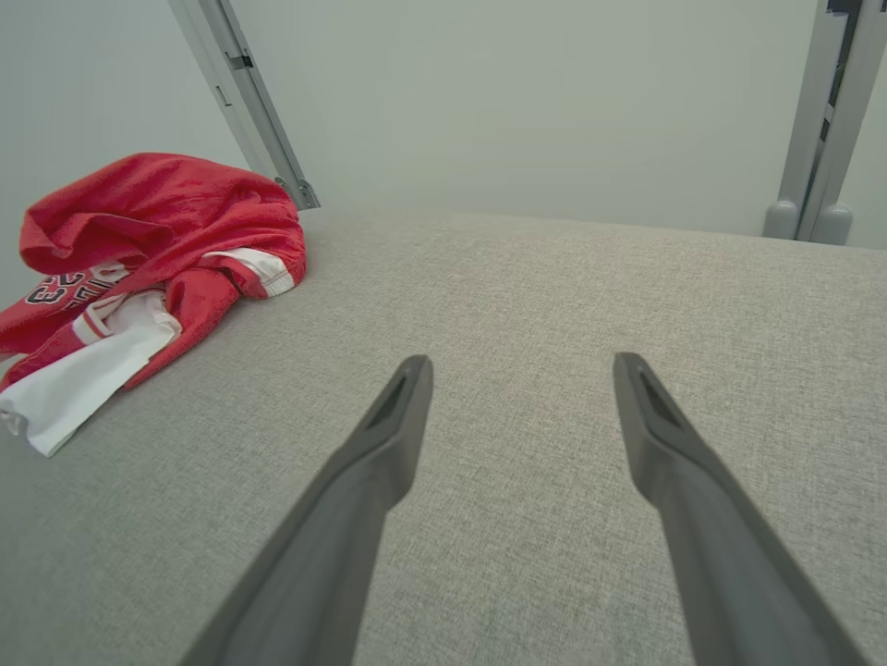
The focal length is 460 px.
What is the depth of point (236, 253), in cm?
35.6
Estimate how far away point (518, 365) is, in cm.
26.7
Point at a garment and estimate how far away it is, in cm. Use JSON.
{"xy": [165, 203], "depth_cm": 34.4}
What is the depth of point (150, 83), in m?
0.739
